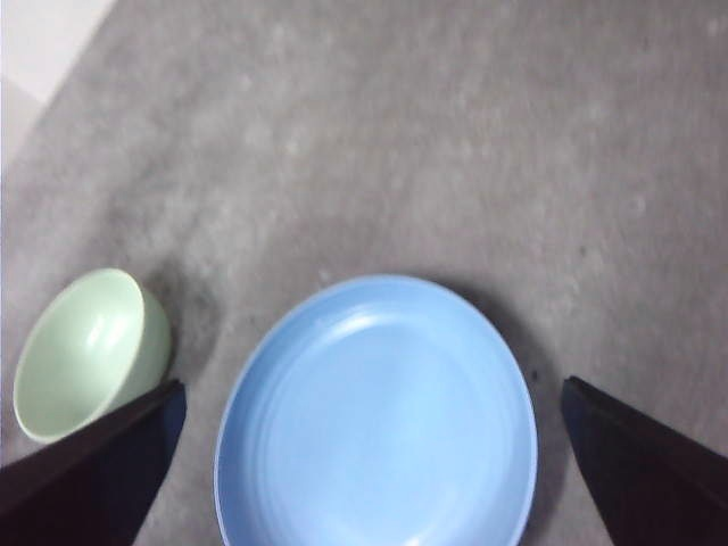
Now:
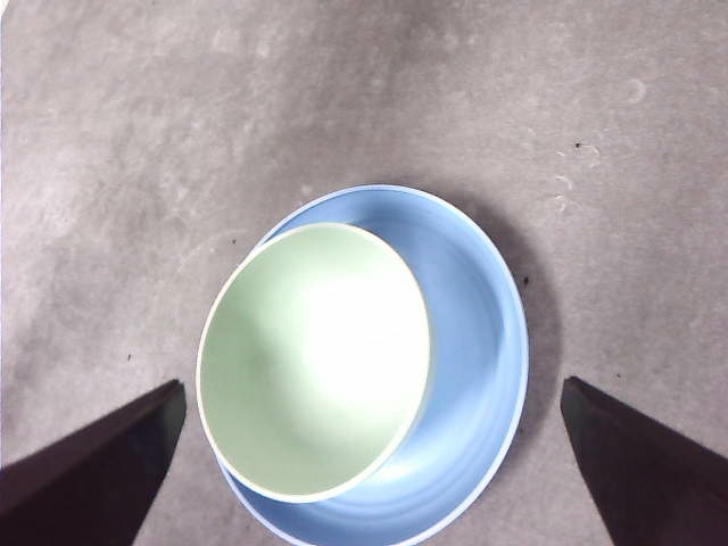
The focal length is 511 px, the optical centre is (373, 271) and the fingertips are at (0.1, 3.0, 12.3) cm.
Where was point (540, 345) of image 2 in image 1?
[549, 443]
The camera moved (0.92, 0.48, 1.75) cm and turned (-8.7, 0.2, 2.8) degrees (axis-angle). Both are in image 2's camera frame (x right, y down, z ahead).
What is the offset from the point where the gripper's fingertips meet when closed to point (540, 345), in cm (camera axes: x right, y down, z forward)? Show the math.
Match in image 1: (549, 443)
Lens distortion: small
With the camera's turn undone = (549, 443) rotated by (8.7, -0.2, -2.8) degrees = (547, 352)
Shift in x = 547 - 540 = 7 px, too small to triangulate
Depth by eye ≈ 26.6 cm
Right of the camera = (x - centre x) × depth / focal length = (540 - 373) × 26.6 / 511 = 8.7 cm
Down from the camera = (y - centre y) × depth / focal length = (345 - 271) × 26.6 / 511 = 3.9 cm
From the fingertips = (right, down, depth) - fingertips = (8.7, 3.9, 26.6) - (0.1, 3.0, 12.3) = (8.6, 0.9, 14.3) cm
Between the fingers? no
